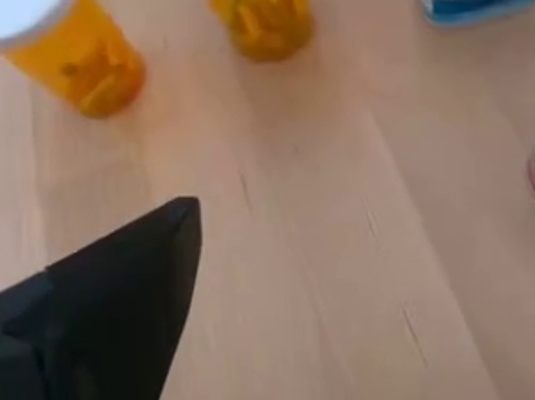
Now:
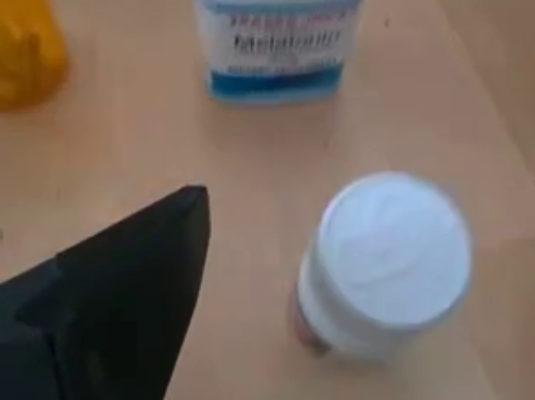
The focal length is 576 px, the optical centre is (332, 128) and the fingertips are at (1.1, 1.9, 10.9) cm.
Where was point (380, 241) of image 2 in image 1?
out of view
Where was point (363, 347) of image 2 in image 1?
out of view
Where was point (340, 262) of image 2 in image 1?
out of view
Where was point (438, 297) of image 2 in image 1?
out of view
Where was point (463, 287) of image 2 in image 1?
out of view
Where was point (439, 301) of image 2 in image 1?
out of view
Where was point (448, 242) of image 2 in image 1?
out of view
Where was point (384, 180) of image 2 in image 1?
out of view
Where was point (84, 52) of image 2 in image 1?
[322, 5]
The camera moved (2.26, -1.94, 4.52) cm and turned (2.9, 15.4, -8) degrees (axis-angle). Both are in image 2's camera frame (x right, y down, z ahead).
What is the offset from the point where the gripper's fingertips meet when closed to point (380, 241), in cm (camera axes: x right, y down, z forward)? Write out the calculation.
Match in image 1: out of view, so can't triangulate
Depth ~ 11.9 cm
Right of the camera = (x - centre x) * depth / focal length = (380 - 332) * 11.9 / 576 = 1.0 cm
Down from the camera = (y - centre y) * depth / focal length = (241 - 128) * 11.9 / 576 = 2.3 cm
Offset = (right, down, depth) - fingertips = (1.0, 2.3, 11.9) - (1.1, 1.9, 10.9) = (-0.1, 0.4, 1.0) cm
Between the fingers? maybe
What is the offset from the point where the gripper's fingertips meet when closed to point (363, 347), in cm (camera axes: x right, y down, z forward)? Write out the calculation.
Match in image 1: out of view, so can't triangulate
Depth ~ 12.9 cm
Right of the camera = (x - centre x) * depth / focal length = (363 - 332) * 12.9 / 576 = 0.7 cm
Down from the camera = (y - centre y) * depth / focal length = (347 - 128) * 12.9 / 576 = 4.9 cm
Offset = (right, down, depth) - fingertips = (0.7, 4.9, 12.9) - (1.1, 1.9, 10.9) = (-0.4, 3.0, 2.0) cm
Between the fingers? no
